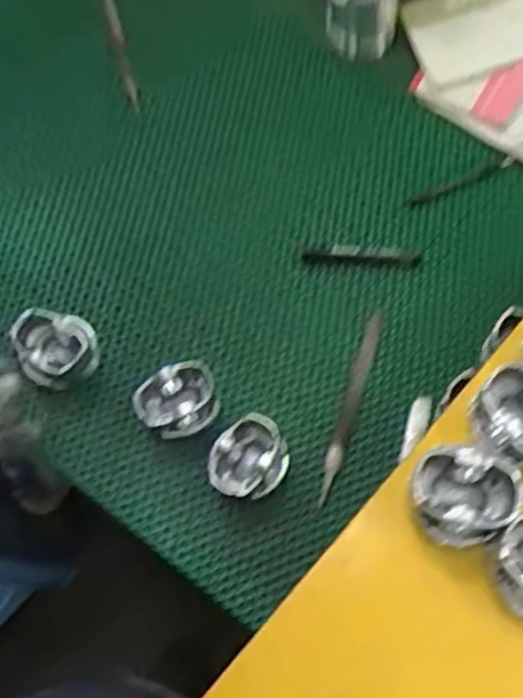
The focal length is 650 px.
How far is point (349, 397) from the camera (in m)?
0.739
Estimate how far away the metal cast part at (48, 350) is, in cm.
71.8
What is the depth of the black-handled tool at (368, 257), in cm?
79.8
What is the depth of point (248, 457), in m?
0.663
